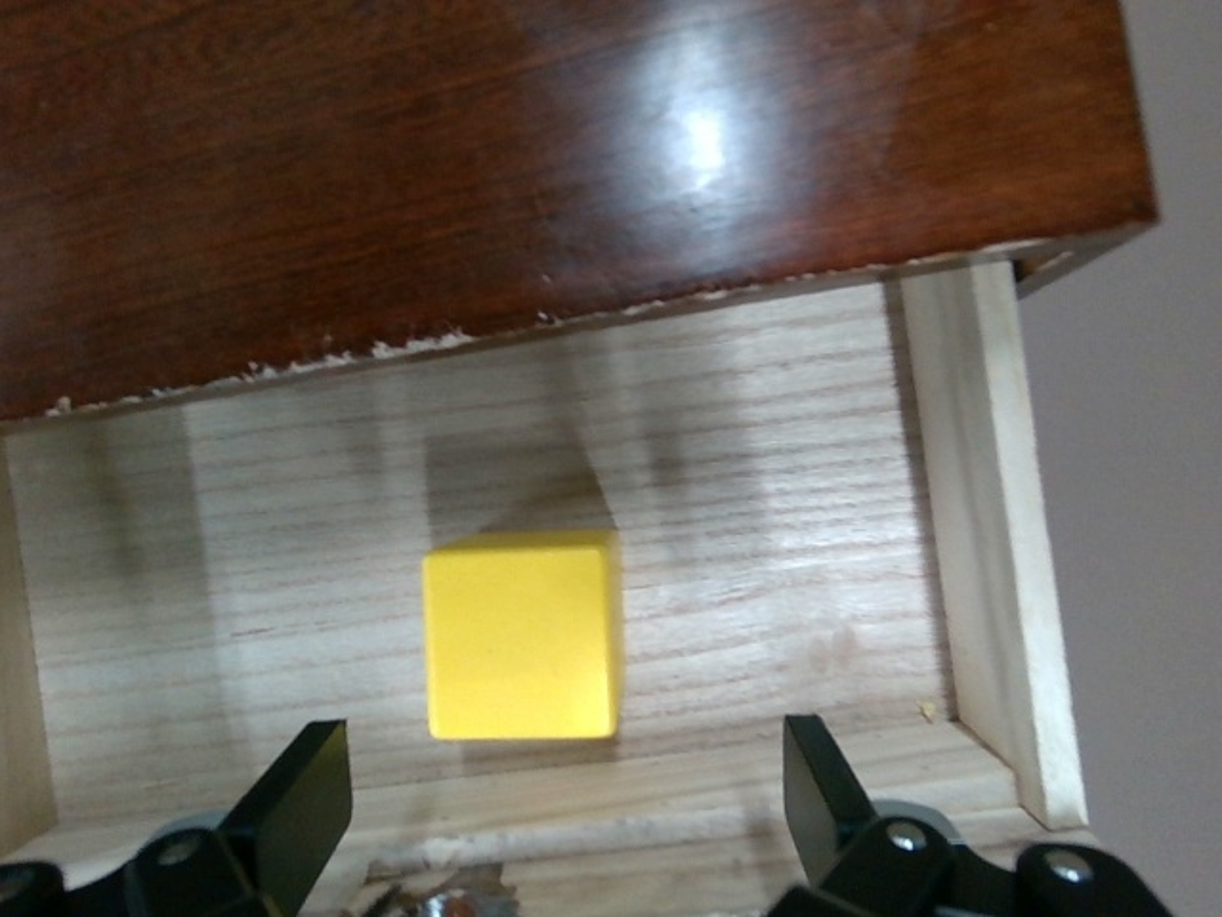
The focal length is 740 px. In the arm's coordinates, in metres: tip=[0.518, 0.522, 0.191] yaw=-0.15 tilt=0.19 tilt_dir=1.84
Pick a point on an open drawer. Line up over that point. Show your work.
Open drawer: at (804, 478)
Going straight down, the gripper lands at: (580, 700)
Offset right in the image ≈ 0.066 m
Offset up in the image ≈ 0.058 m
Image right, in the arm's axes = (cos(yaw), sin(yaw)) = (cos(-0.15), sin(-0.15)) = (0.989, -0.149)
Image up, in the arm's axes = (-sin(yaw), cos(yaw)) = (0.149, 0.989)
Move = offset right × image right + offset up × image up = 0.066 × (0.989, -0.149) + 0.058 × (0.149, 0.989) = (0.074, 0.048) m
New position = tip + move = (0.518, 0.522) + (0.074, 0.048) = (0.592, 0.570) m
Length of the move = √(0.074² + 0.048²) = 0.088 m
Lined up before moving (within 0.02 m)? 0.088 ≥ 0.02, so no
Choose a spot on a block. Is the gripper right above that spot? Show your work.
Block: at (522, 637)
Going straight down, the gripper lands at: (580, 700)
Offset right in the image ≈ -0.016 m
Offset up in the image ≈ 0.017 m
Image right, in the arm's axes = (cos(yaw), sin(yaw)) = (cos(-0.15), sin(-0.15)) = (0.989, -0.149)
Image up, in the arm's axes = (-sin(yaw), cos(yaw)) = (0.149, 0.989)
Move = offset right × image right + offset up × image up = -0.016 × (0.989, -0.149) + 0.017 × (0.149, 0.989) = (-0.013, 0.019) m
New position = tip + move = (0.518, 0.522) + (-0.013, 0.019) = (0.505, 0.541) m
Length of the move = √((-0.013)² + 0.019²) = 0.023 m
Lined up (within 0.02 m)? 0.023 ≥ 0.02, so no
